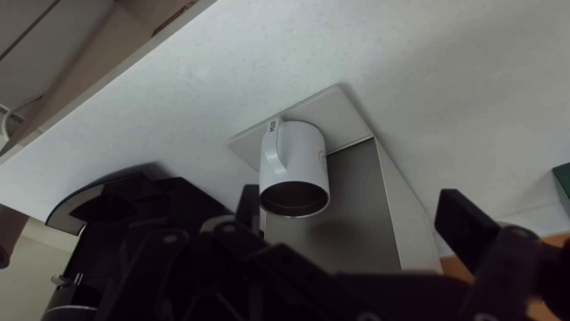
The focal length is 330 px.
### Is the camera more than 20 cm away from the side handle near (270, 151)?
Yep.

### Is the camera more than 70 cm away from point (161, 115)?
Nope.

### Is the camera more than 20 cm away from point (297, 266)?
Nope.

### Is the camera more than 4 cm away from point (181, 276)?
Yep.

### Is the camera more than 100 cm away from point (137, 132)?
Nope.

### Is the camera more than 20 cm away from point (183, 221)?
Yep.

